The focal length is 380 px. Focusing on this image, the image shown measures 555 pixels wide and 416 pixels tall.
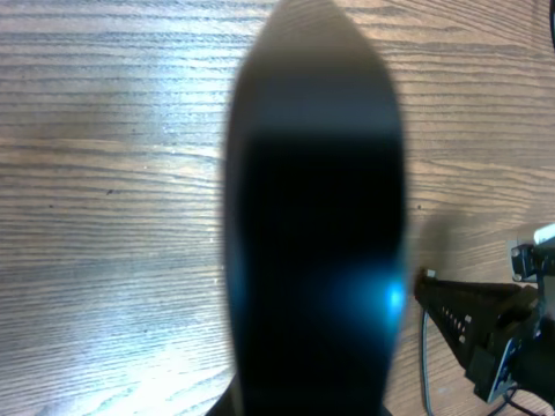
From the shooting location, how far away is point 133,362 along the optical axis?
0.261m

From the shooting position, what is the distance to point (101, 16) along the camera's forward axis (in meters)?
0.216

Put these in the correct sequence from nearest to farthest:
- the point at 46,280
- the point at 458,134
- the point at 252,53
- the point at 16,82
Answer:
1. the point at 16,82
2. the point at 46,280
3. the point at 252,53
4. the point at 458,134

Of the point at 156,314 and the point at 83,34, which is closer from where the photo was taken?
the point at 83,34

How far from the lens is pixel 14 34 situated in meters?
0.203

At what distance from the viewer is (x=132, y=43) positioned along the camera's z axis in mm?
224

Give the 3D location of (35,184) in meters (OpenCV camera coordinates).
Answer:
(-0.134, -0.013, 0.219)

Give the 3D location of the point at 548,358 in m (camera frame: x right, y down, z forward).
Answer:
(0.193, 0.107, 0.249)

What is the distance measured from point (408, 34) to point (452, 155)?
0.394 ft

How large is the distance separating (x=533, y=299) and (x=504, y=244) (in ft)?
0.523

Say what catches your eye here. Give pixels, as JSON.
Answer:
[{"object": "phone", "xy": [315, 208]}]

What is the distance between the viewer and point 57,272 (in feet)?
0.761

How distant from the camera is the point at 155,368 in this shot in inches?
10.54

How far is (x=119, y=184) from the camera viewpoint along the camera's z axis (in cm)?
23.6

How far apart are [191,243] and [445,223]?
9.72 inches

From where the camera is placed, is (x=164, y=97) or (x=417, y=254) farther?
(x=417, y=254)

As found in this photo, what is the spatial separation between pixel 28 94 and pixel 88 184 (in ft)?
0.180

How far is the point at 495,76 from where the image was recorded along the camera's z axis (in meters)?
0.352
